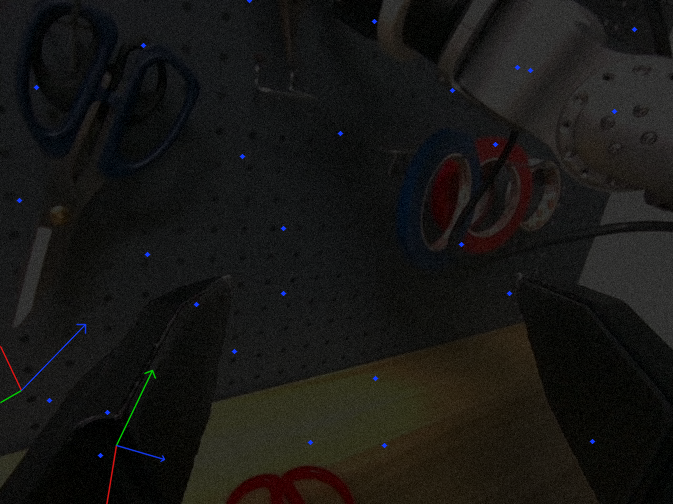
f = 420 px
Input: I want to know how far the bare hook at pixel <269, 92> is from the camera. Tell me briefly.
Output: About 30.7 centimeters from the camera.
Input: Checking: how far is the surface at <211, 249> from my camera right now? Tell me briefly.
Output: Somewhere near 33.3 centimeters.
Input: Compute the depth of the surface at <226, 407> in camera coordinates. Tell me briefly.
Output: 36.7 centimeters from the camera.
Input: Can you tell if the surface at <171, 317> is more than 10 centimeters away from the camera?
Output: no
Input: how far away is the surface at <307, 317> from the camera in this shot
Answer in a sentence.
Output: The camera is 42.0 centimeters from the surface at <307, 317>.
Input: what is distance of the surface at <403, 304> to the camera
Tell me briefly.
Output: About 48.9 centimeters from the camera.
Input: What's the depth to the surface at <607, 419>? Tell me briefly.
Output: Around 7.0 centimeters.
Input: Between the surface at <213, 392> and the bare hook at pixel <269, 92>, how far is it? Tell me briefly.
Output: Best guess: 26.5 centimeters.
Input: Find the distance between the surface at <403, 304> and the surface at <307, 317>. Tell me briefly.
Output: Somewhere around 12.9 centimeters.
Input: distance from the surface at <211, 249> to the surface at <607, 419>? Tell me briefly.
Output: Just about 30.3 centimeters.
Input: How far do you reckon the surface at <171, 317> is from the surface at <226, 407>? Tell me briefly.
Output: Estimated: 32.4 centimeters.
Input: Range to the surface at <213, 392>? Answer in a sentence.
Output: I'd say 9.2 centimeters.
